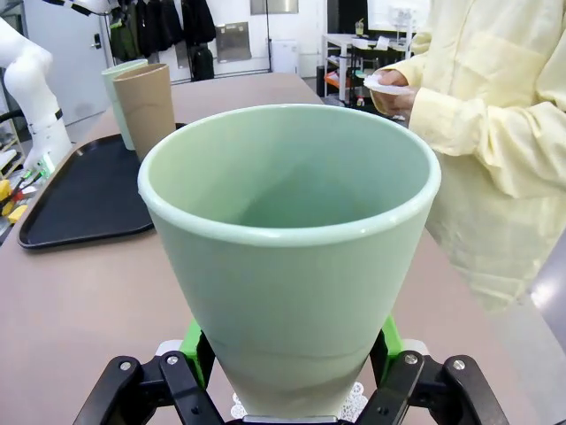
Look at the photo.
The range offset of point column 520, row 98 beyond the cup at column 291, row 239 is 296 millimetres.
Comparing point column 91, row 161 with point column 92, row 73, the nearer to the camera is point column 91, row 161.
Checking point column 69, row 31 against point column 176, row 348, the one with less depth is point column 176, row 348.
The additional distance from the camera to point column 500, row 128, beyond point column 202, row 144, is 243 millimetres.
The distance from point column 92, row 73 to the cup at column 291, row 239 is 4553 millimetres.
